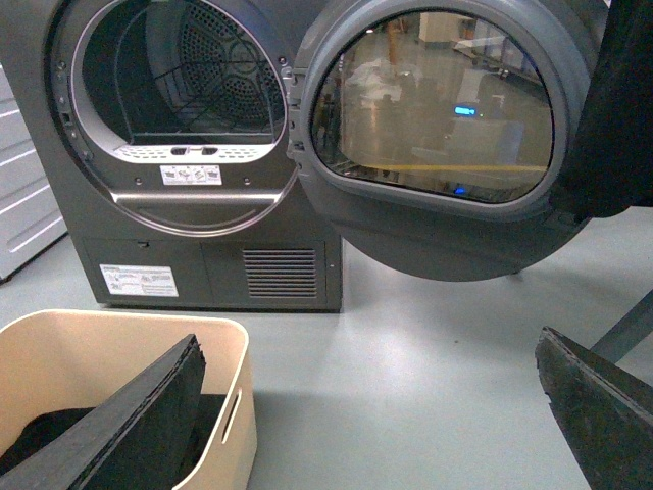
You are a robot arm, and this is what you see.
- From where the camera is, is the slanted grey leg at <628, 325> the more distant one compared to the spot at pixel <301, 308>? Return a boolean.
- false
- From where the camera is, is the hamper at <237, 409> the more distant one compared to the spot at pixel <142, 217>? Return a boolean.
- false
- From where the camera is, is the spot at pixel <562, 197> the more distant one compared to the spot at pixel <436, 409>? Return a boolean.
- false
- From where the camera is, is the spot at pixel <124, 134> the more distant one compared to the spot at pixel <173, 405>? Return a boolean.
- true
